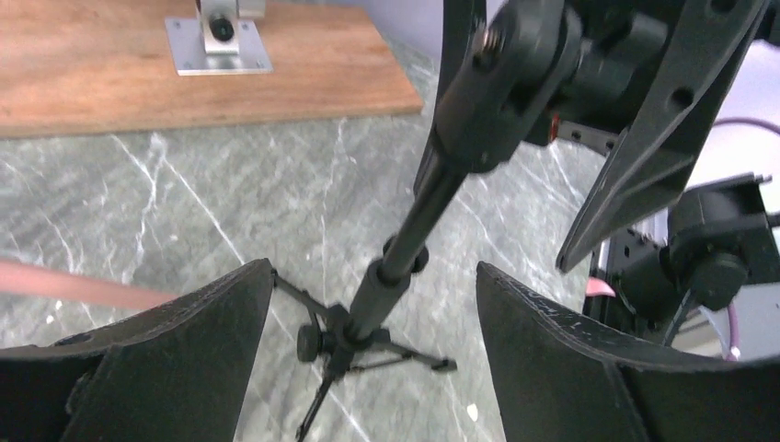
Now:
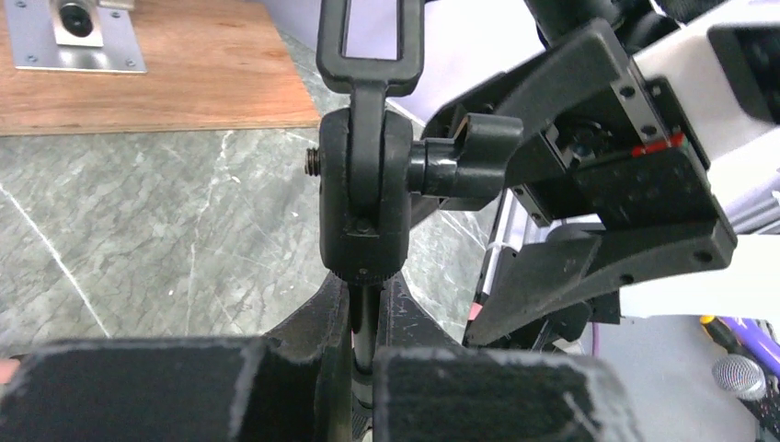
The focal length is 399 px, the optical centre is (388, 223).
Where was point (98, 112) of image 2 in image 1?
[239, 106]
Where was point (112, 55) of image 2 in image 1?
[246, 59]
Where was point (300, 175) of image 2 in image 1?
[410, 156]
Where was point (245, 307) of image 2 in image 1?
hidden
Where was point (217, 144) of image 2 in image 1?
[334, 130]
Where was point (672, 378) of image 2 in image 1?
out of view
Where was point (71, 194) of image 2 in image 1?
[223, 174]
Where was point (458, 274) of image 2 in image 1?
hidden
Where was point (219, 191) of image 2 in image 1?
[340, 170]
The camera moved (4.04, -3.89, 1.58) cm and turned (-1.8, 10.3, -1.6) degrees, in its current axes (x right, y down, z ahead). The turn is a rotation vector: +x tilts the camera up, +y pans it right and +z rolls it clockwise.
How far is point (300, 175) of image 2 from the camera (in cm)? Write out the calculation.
Match in image 1: (410, 156)
Lens distortion: small
Corrected for the turn = (410, 156) rotated by (1.8, -10.3, 1.6) degrees = (340, 142)
Shift in x = 340 - 300 = 40 px
Pixels from centre = 340 - 388 = -48 px
Depth = (focal length × move right - pixels from centre × move ahead) / shift = (399 × 4.04 - (-48) × 1.58) / 40 = (1611.96 - (-75.84)) / 40 = 1687.8 / 40 = 42.2 cm
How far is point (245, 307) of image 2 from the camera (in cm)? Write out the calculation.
Match in image 1: hidden, so can't triangulate
Estimated depth ≈ 32.8 cm
